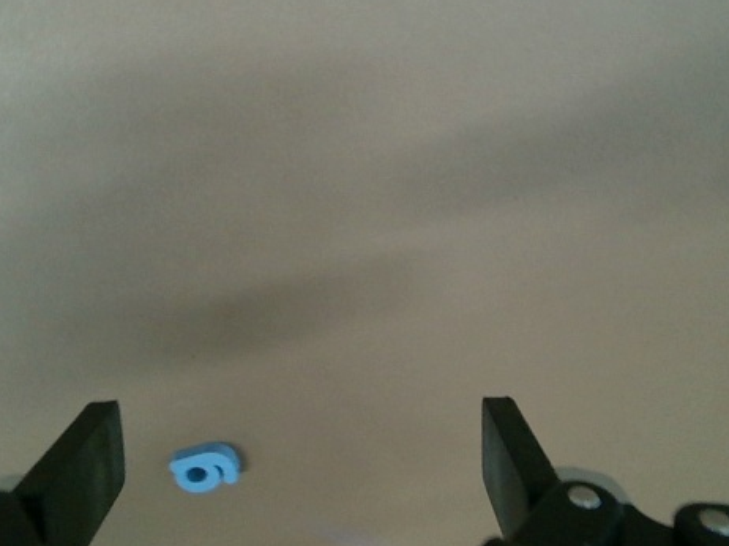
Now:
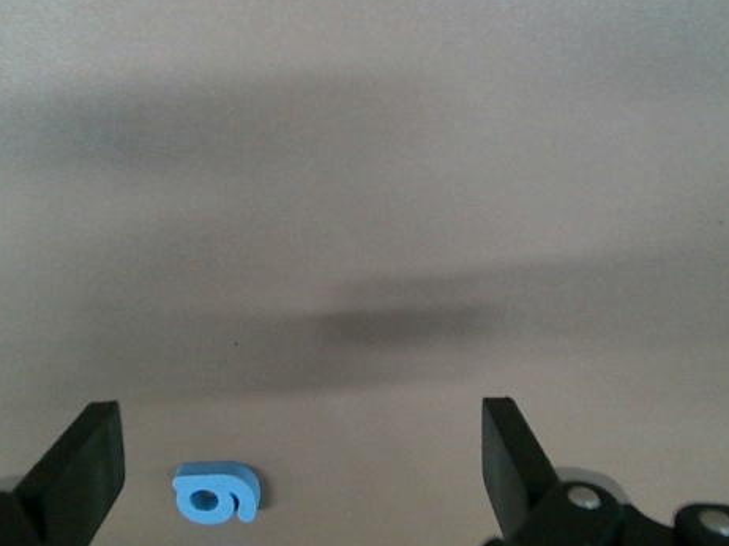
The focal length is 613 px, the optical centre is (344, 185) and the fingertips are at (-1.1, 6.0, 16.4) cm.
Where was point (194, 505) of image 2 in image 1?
[189, 479]
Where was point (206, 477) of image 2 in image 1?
[196, 457]
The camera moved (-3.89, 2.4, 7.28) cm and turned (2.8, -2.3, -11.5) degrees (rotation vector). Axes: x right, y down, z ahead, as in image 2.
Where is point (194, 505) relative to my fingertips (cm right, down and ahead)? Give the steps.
In image 1: (189, 479)
Lens distortion: small
Without the rotation = (189, 479) rotated by (-2.8, 2.3, 11.5) degrees = (153, 478)
Shift in x = 153 − 194 = -41 px
Pixels from centre = 153 − 344 = -191 px
Depth = (focal length × move right − pixels from centre × move ahead) ÷ shift = (613 × (-3.89) − (-191) × 7.28) ÷ (-41) = (-2384.57 − (-1390.48)) ÷ (-41) = -994.09 ÷ (-41) = 24.2 cm
Right of the camera = (x − centre x) × depth ÷ focal length = (194 − 344) × 24.2 ÷ 613 = -5.9 cm
Down from the camera = (y − centre y) × depth ÷ focal length = (505 − 185) × 24.2 ÷ 613 = 12.6 cm
From the fingertips = (right, down, depth) − fingertips = (-5.9, 12.6, 24.2) − (-1.1, 6.0, 16.4) = (-4.8, 6.6, 7.8) cm
Between the fingers? no
